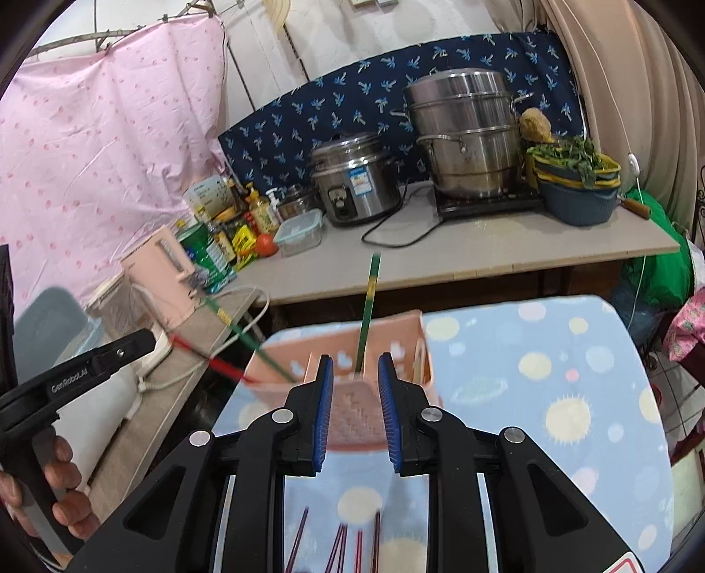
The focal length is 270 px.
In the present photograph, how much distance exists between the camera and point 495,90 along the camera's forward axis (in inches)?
16.20

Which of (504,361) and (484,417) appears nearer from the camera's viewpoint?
(484,417)

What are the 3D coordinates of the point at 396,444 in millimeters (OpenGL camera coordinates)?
(12, -43, -71)

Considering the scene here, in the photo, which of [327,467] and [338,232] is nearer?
[327,467]

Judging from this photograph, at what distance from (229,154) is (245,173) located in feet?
0.404

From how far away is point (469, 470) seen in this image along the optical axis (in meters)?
0.053

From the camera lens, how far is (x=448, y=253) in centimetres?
52.9

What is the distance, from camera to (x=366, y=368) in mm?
270

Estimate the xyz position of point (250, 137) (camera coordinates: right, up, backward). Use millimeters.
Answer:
(-439, 670, -954)

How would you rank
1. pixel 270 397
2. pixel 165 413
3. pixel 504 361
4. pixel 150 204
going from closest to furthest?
1. pixel 270 397
2. pixel 504 361
3. pixel 165 413
4. pixel 150 204

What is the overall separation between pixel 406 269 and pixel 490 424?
1.128 feet

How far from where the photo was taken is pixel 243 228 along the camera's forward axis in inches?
35.86

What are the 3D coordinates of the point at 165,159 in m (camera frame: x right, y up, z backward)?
(-0.708, 0.513, -0.745)

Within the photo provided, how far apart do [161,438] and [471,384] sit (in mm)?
498

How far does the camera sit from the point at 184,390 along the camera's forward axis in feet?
1.325

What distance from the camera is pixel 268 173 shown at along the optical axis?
3.512ft

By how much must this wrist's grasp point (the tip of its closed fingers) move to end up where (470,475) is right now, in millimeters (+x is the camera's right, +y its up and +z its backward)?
(27, -7, 78)

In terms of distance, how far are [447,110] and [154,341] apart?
0.642m

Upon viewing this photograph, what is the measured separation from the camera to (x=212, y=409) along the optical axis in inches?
22.84

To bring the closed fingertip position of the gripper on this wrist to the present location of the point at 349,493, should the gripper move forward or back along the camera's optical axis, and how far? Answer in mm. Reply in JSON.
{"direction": "forward", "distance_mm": 127}

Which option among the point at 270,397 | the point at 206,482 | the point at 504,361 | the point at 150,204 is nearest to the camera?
the point at 206,482

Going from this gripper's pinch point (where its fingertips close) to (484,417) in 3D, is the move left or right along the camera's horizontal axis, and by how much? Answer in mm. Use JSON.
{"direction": "right", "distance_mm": 153}

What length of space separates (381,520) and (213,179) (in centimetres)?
126.1

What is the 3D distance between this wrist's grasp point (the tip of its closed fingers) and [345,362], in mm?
170

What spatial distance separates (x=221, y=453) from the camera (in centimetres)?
6.5

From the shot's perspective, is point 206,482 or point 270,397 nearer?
point 206,482

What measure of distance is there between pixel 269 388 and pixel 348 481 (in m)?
0.154
